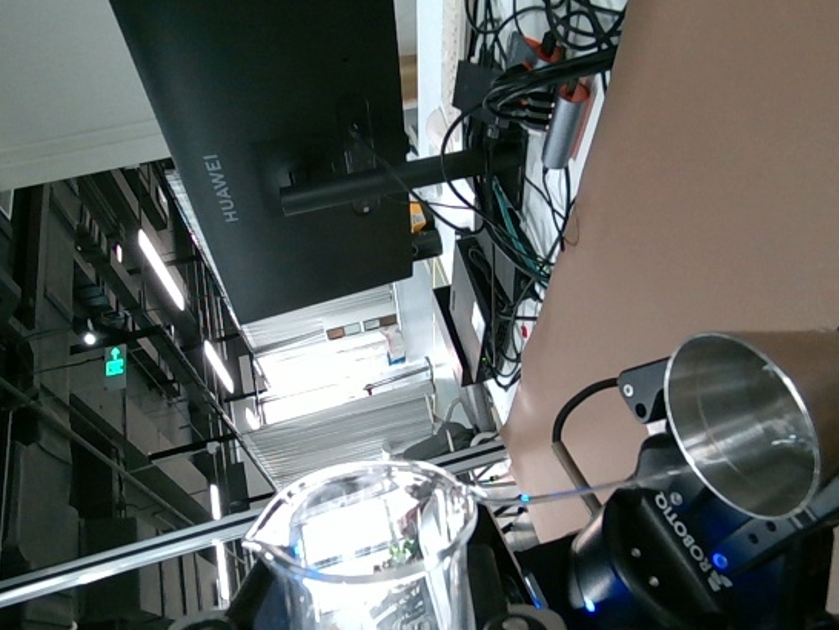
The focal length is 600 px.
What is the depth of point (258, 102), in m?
0.749
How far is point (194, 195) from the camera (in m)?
0.814
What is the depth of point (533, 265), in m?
0.823
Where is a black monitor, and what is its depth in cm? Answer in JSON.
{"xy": [271, 83], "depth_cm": 73.7}
